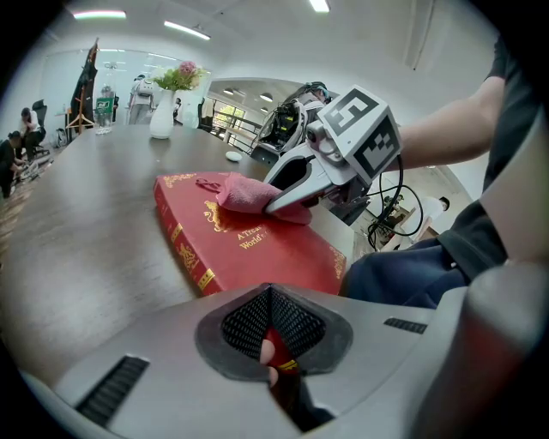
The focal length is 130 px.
Prompt: How far apart, point to point, are the spot at pixel [182, 295] and the spot at pixel [327, 142], in millimetres? Number only.
Response: 231

Prompt: Note to self: check how much farther the spot at pixel [327, 142] is from the camera than the spot at pixel [200, 250]. In millimetres, please. Number only.
Response: 27

Prompt: Of the spot at pixel [249, 200] and the spot at pixel [291, 229], which lies nearer to the camera?
Response: spot at pixel [249, 200]

Prompt: Verify: the spot at pixel [182, 295] has smaller depth from the camera than the spot at pixel [321, 281].
Response: Yes

